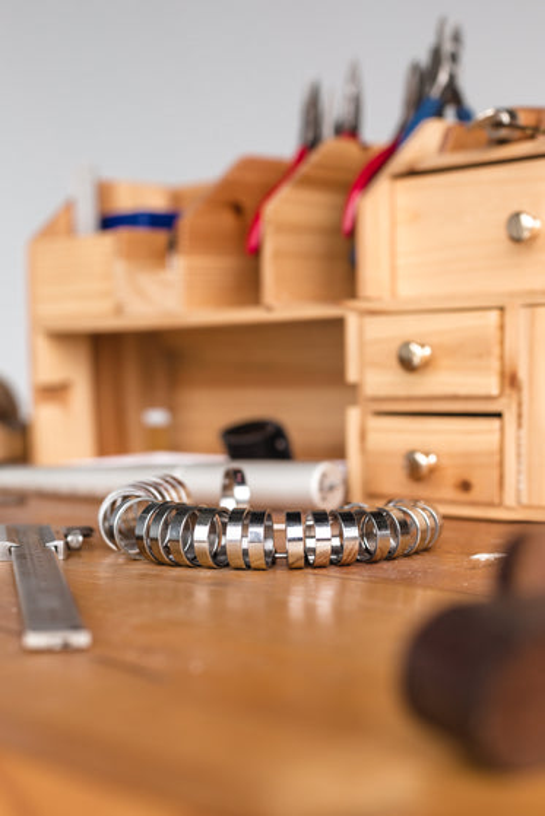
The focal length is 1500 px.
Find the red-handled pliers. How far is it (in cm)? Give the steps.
Position in the image: (294, 164)
Opposite edges: (247, 251), (319, 86)
Apparent size = sqrt((319 - 247)**2 + (251 - 86)**2) = 180 px
Physical size ~ 12.3 cm
Depth = focal length * physical size / apparent size = 1500 * 12.3 / 180 = 102.5 cm
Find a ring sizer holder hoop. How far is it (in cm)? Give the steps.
Position in the image: (252, 532)
Opposite edges: (100, 520), (439, 534)
Apparent size = sqrt((439 - 100)**2 + (534 - 520)**2) = 339 px
Physical size ~ 16.3 cm
Depth = focal length * physical size / apparent size = 1500 * 16.3 / 339 = 72.1 cm
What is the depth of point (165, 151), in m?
1.36
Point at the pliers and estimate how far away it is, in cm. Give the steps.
Position in the image: (418, 110)
Opposite edges: (342, 231), (460, 31)
Apparent size = sqrt((460 - 342)**2 + (231 - 31)**2) = 232 px
Physical size ~ 14.6 cm
Depth = focal length * physical size / apparent size = 1500 * 14.6 / 232 = 94.4 cm
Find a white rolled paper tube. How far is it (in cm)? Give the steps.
Position in the image: (272, 482)
Opposite edges: (173, 472), (345, 486)
Apparent size = sqrt((345 - 173)**2 + (486 - 472)**2) = 173 px
Physical size ~ 10.0 cm
Depth = focal length * physical size / apparent size = 1500 * 10.0 / 173 = 86.7 cm
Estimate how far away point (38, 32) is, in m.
1.40
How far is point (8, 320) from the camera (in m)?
1.46
